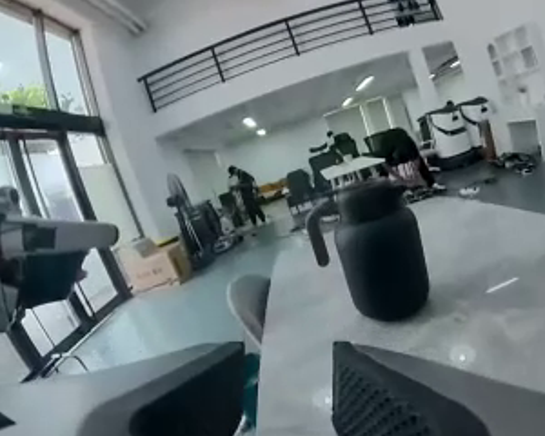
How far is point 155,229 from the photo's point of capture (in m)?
4.255

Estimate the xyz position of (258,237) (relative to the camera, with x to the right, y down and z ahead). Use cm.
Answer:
(-22.6, 31.6, 451.0)

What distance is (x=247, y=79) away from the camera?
4598 mm

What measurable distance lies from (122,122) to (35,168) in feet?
5.931

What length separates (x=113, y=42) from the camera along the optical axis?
4117mm

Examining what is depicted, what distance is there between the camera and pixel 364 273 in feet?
1.240

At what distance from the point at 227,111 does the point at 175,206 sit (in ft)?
7.518

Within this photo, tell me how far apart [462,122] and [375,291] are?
189.64 inches

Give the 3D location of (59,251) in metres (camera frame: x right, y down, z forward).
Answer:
(-0.198, 0.032, 0.220)

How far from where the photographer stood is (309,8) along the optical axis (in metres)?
4.387

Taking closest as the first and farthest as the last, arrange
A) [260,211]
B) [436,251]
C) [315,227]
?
[315,227], [436,251], [260,211]

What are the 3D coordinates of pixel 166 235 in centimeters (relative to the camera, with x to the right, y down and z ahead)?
(-176.4, 29.1, 441.8)

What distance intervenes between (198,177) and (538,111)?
7168 millimetres

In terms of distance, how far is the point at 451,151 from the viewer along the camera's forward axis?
3839mm

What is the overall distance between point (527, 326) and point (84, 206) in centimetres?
400.5

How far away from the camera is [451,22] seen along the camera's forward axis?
12.327ft

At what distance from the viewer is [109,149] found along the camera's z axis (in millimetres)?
3976

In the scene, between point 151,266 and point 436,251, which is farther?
point 151,266

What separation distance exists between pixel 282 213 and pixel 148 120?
10.910 feet

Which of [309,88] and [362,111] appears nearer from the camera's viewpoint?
[309,88]

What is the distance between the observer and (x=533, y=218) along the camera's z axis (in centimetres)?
47.5

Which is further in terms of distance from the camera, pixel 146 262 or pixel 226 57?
pixel 226 57

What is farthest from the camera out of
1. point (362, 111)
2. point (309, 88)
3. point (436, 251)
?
point (362, 111)
